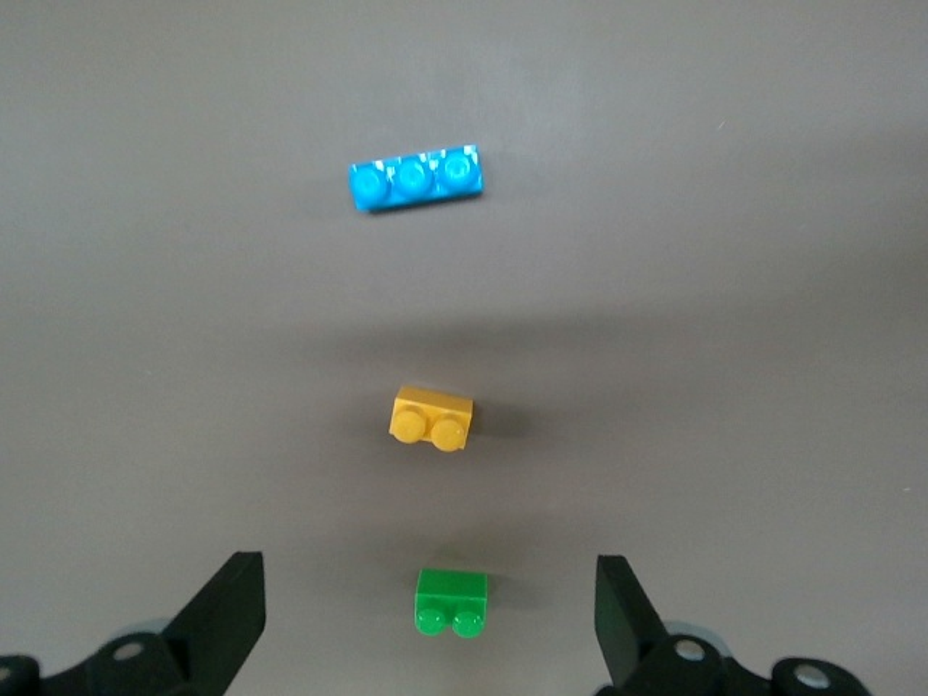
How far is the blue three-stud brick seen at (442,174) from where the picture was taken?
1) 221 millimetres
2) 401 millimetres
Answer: 2) 401 millimetres
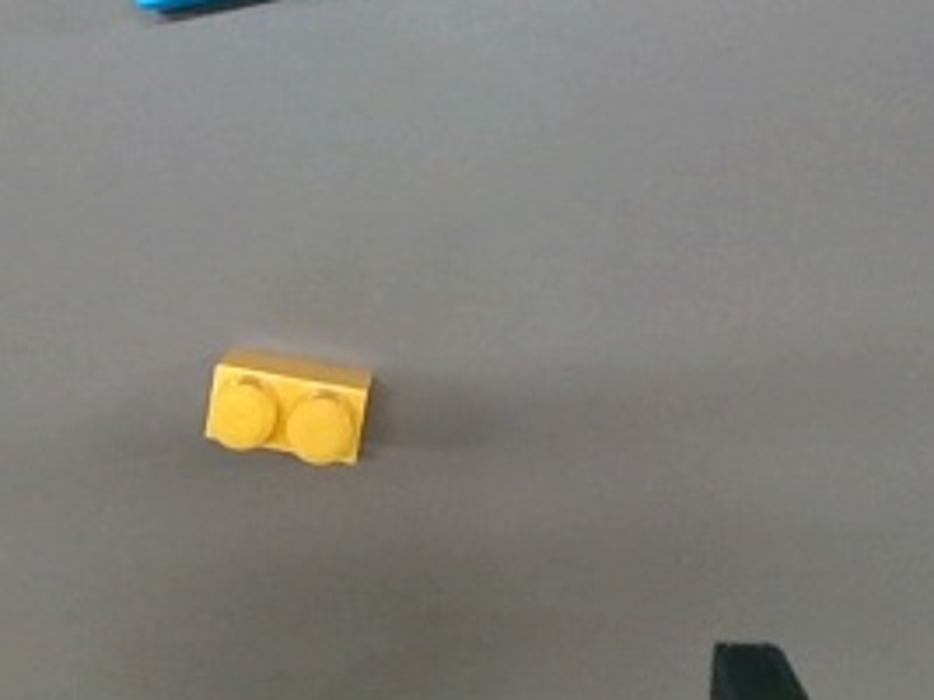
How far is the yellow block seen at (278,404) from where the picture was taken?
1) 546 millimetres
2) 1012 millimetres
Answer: 1) 546 millimetres
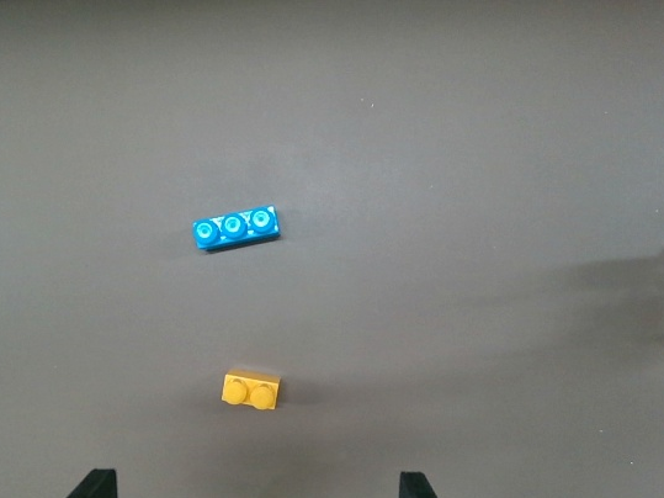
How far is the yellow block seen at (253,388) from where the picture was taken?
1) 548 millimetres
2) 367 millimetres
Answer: 1) 548 millimetres
